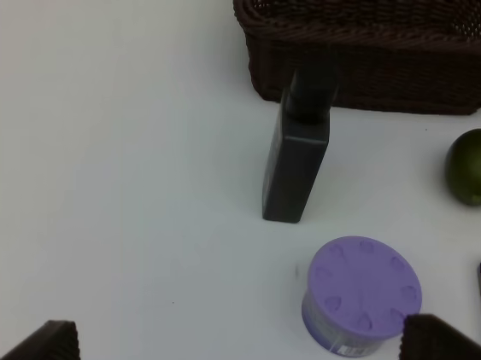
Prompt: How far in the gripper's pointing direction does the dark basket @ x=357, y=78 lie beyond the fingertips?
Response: 38.9 cm

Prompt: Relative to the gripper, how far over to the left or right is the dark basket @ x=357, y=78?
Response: right by 12.2 cm

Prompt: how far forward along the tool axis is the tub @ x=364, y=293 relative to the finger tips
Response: 19.4 cm

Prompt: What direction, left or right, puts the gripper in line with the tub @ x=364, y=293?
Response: right

